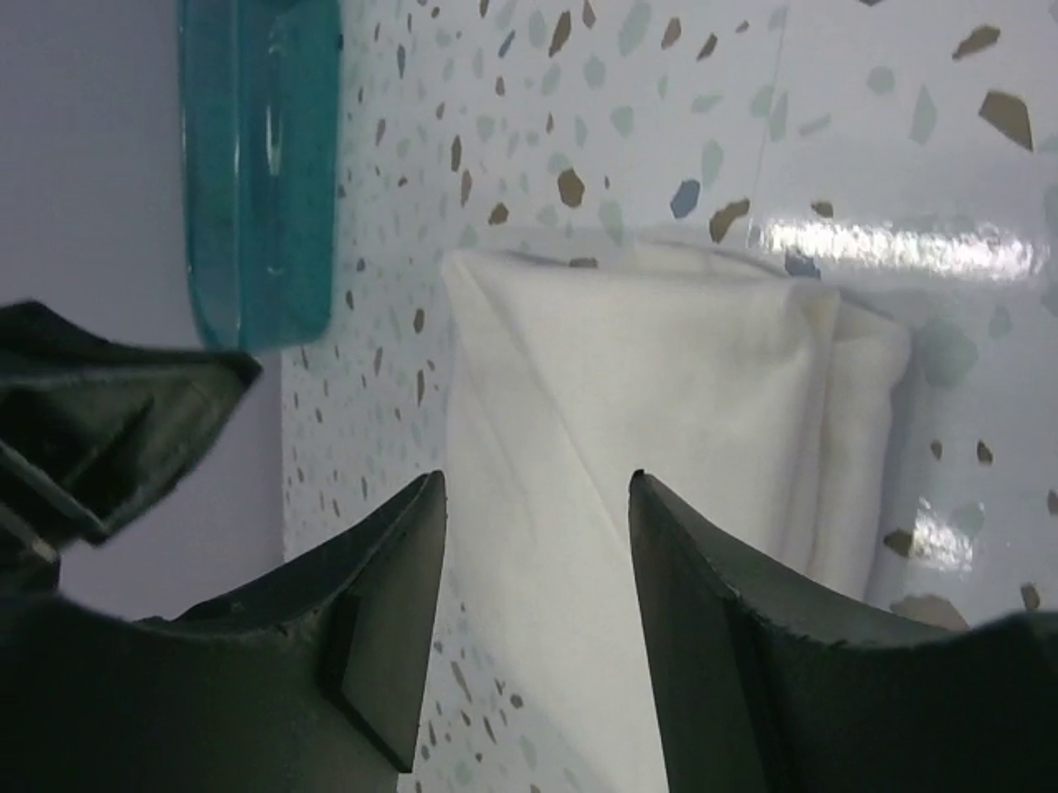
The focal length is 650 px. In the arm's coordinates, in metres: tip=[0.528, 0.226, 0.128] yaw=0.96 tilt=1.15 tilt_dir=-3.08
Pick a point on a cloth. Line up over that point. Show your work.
Cloth: at (711, 372)
Where the gripper would land: (743, 454)
Error right in the image ≈ -0.010 m
Error up in the image ≈ 0.025 m
Image right, in the arm's axes = (cos(yaw), sin(yaw)) = (cos(0.96), sin(0.96)) = (0.574, 0.819)
Image up, in the arm's axes = (-sin(yaw), cos(yaw)) = (-0.819, 0.574)
Move = error right · image right + error up · image up = -0.010 · (0.574, 0.819) + 0.025 · (-0.819, 0.574) = (-0.026, 0.006) m
New position = tip + move = (0.528, 0.226) + (-0.026, 0.006) = (0.502, 0.232) m
Distance to move = √((-0.026)² + 0.006²) = 0.027 m
Already lined up (within 0.02 m)? 0.027 ≥ 0.02, so no
